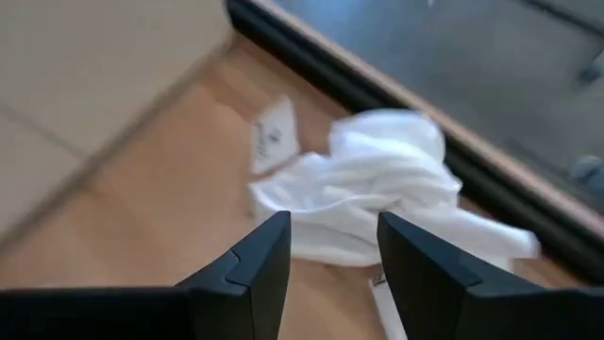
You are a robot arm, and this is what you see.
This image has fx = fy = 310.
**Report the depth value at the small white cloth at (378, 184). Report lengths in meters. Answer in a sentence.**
The small white cloth at (378, 184) sits about 0.175 meters away.

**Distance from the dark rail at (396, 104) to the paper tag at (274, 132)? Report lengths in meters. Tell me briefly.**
Roughly 0.089 meters.

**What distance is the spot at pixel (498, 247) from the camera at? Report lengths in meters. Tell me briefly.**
Somewhere near 0.165 meters.

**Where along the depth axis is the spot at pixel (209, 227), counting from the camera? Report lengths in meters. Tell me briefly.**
Approximately 0.194 meters.

